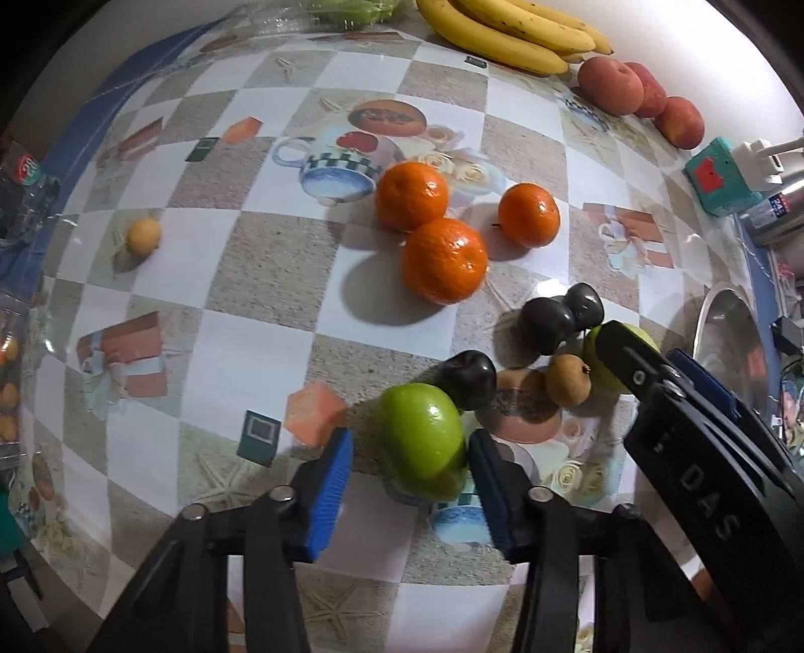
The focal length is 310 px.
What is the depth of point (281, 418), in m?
0.138
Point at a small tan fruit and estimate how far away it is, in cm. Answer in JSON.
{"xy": [568, 382], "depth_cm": 13.6}
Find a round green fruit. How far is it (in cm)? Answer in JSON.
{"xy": [422, 440], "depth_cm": 11.0}
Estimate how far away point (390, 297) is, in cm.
15.1
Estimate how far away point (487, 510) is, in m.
0.085
